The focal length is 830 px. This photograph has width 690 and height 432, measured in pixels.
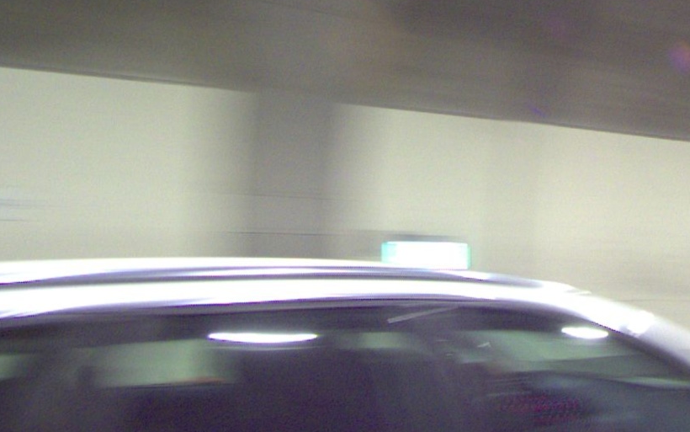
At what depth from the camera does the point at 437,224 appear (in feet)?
33.9

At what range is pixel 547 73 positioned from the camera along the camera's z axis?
10.4 metres

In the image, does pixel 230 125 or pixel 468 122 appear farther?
pixel 468 122

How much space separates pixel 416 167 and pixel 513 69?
1.68m

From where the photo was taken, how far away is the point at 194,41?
891 centimetres

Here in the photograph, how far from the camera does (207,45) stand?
8968 millimetres

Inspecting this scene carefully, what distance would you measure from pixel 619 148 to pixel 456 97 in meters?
2.71

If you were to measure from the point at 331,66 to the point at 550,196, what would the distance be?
3.48m

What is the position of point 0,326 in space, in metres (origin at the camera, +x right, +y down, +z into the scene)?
(-0.58, 0.18, 1.53)

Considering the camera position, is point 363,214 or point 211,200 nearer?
point 211,200

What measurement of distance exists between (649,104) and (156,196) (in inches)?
260

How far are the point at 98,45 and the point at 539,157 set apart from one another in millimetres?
5392

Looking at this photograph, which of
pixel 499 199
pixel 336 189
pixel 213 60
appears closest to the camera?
pixel 213 60

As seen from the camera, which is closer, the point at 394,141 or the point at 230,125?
the point at 230,125

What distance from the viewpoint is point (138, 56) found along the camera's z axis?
8.76m

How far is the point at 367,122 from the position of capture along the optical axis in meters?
9.79

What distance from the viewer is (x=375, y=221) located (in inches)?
394

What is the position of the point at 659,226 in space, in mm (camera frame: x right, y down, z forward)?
(4604, 137, 11647)

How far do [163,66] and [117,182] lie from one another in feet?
3.99

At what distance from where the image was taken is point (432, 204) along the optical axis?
10269 millimetres

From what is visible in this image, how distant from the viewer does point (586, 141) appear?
10970 mm

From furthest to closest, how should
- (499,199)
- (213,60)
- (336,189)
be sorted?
(499,199) > (336,189) > (213,60)

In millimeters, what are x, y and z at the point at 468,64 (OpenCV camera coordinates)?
(1494, -1755, 9970)
